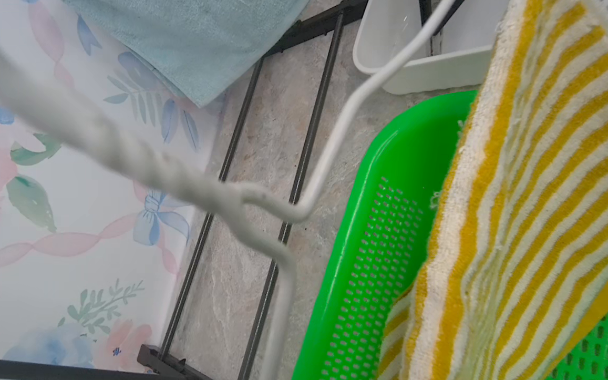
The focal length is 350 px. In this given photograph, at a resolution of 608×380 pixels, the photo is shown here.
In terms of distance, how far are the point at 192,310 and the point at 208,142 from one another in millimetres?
339

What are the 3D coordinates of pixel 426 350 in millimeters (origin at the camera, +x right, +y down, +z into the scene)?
(49, 62, 150)

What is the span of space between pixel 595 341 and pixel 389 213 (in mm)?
162

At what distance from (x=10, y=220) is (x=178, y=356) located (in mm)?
307

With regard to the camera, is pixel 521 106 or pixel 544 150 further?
pixel 544 150

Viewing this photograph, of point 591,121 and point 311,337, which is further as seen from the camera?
point 311,337

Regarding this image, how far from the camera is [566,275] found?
230 mm

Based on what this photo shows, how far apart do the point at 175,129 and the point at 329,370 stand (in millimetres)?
543

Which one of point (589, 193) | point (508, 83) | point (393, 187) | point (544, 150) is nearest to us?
point (508, 83)

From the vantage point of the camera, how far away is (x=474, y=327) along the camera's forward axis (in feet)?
0.533

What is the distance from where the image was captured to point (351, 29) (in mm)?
587

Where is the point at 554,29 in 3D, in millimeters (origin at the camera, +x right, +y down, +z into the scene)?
(99, -60, 156)

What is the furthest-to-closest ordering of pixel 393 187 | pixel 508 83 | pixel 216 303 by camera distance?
1. pixel 216 303
2. pixel 393 187
3. pixel 508 83

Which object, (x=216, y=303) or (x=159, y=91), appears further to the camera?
(x=159, y=91)

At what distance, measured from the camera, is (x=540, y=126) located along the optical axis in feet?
0.563

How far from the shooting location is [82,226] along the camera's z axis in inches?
20.74

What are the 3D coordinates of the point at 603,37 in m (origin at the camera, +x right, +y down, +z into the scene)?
(0.122, -0.059, 0.164)

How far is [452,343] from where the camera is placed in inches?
5.93

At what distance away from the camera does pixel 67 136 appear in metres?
0.046

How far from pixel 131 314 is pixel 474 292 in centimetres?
57.4

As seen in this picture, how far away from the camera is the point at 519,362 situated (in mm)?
239

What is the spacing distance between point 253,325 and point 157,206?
300 millimetres

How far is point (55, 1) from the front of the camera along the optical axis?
53.8cm
